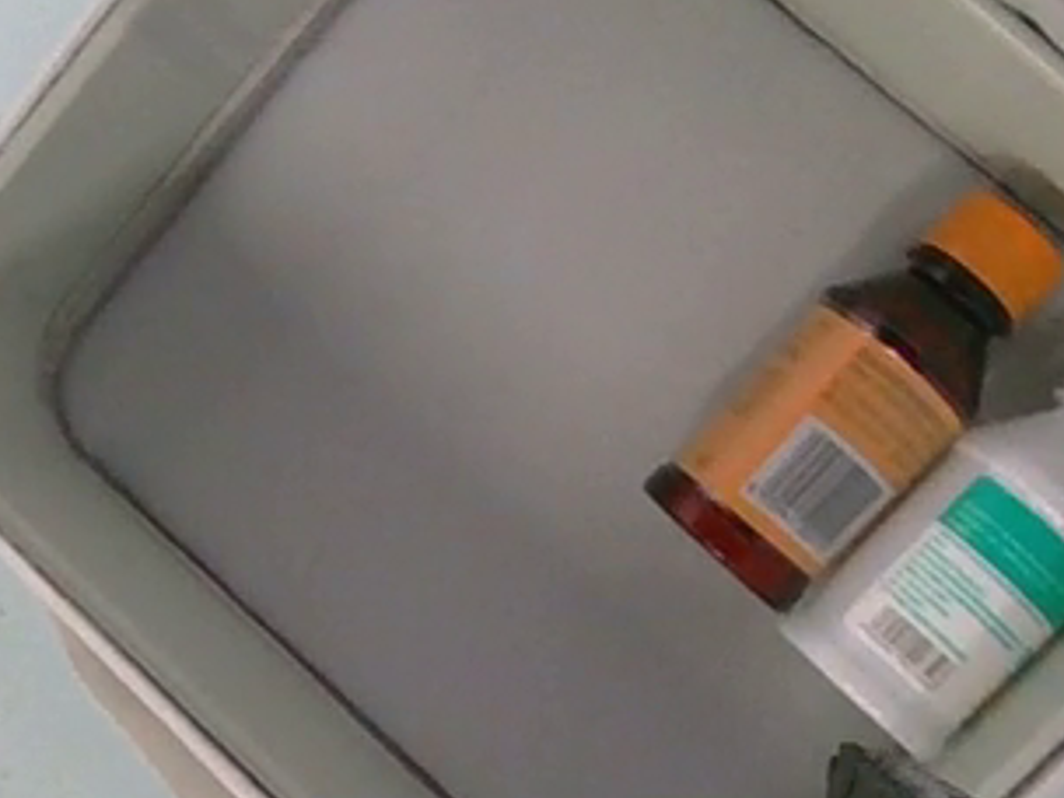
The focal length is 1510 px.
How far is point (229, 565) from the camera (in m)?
0.400
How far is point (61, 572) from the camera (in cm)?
33.5
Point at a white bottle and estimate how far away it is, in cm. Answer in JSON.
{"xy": [1002, 544], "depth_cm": 32.0}
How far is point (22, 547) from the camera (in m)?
0.334
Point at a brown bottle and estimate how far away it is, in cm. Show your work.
Location: (848, 414)
Opposite edges: (712, 555), (1027, 222)
Apparent span = √((1027 − 712)² + (555 − 222)²) = 458 px
Real span ≈ 9.9 cm
Distance = focal length × real span / apparent span = 1510 × 9.9 / 458 = 32.6 cm
